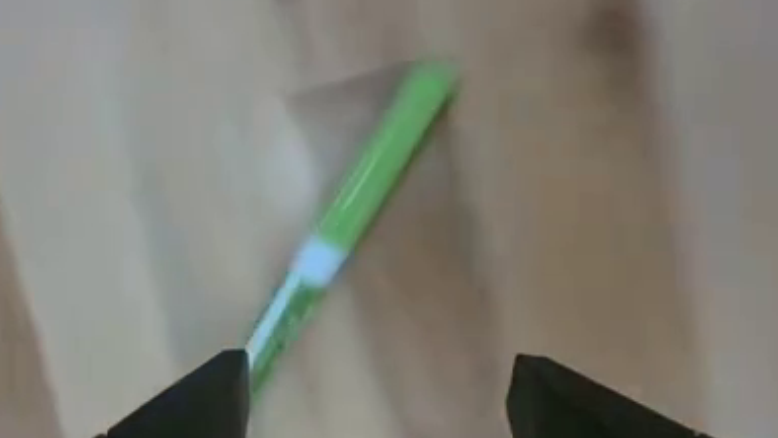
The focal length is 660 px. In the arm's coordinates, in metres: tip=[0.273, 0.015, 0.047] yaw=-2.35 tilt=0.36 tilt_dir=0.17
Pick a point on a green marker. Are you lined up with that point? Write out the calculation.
Green marker: at (428, 88)
Going straight down, the gripper lands at: (433, 314)
Offset right in the picture ≈ -0.001 m
Offset up in the picture ≈ 0.055 m
Picture right, in the arm's axes = (cos(yaw), sin(yaw)) = (cos(-2.35), sin(-2.35)) = (-0.703, -0.711)
Picture up, in the arm's axes = (-sin(yaw), cos(yaw)) = (0.711, -0.703)
Move = offset right × picture right + offset up × picture up = -0.001 × (-0.703, -0.711) + 0.055 × (0.711, -0.703) = (0.040, -0.038) m
Goal = tip + move = (0.273, 0.015) + (0.040, -0.038) = (0.313, -0.023) m
Distance to move = √(0.040² + (-0.038)²) = 0.055 m
Lined up (within 0.02 m)? 0.055 ≥ 0.02, so no
